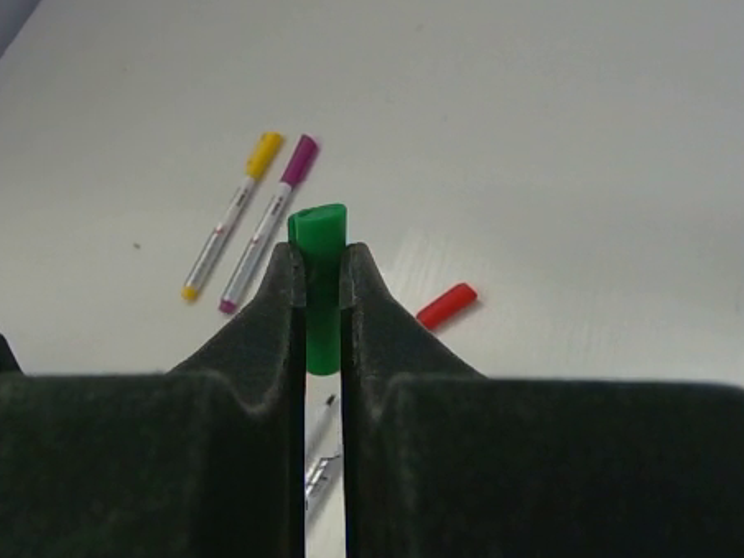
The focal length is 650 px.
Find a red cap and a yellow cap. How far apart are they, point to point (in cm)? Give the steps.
Red cap: pixel (460, 297), depth ≈ 36.3 cm
Yellow cap: pixel (270, 144), depth ≈ 48.8 cm
Offset in the image plane ≈ 15.1 cm
Depth offset = 48.8 - 36.3 = 12.5 cm
Distance = √(offset in the image plane² + depth offset²) = √(15.1² + 12.5²) = 19.6 cm
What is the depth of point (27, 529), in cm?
3.1
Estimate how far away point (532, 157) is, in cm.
40.1
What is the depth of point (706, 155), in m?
0.356
